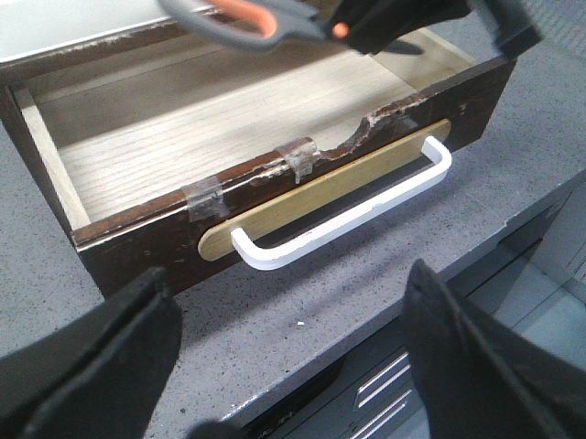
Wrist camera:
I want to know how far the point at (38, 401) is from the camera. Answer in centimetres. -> Around 6.3 centimetres.
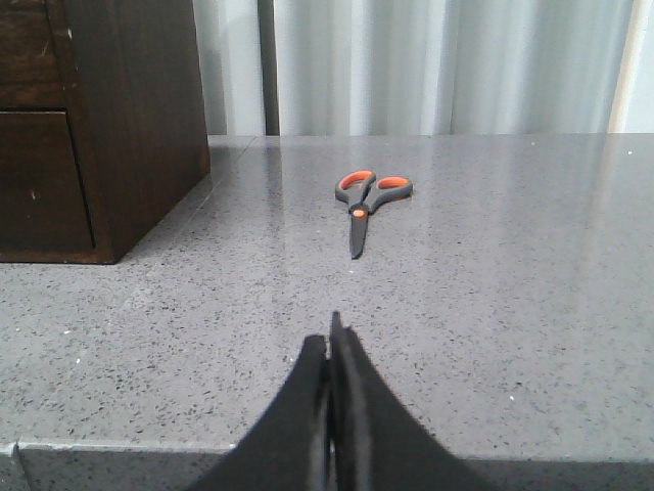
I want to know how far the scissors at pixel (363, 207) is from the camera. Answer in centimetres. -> Around 47.6 centimetres.
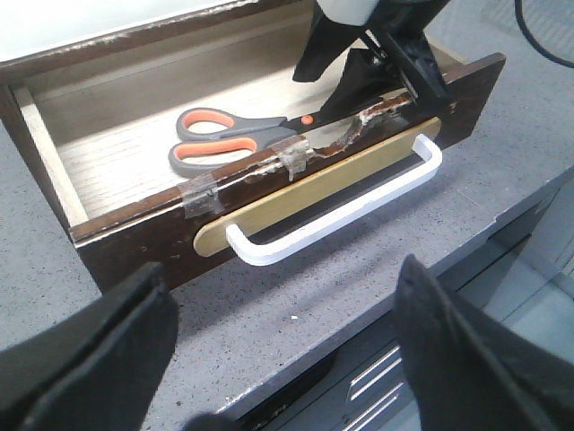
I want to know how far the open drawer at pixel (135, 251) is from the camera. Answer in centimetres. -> Around 23.5 centimetres.
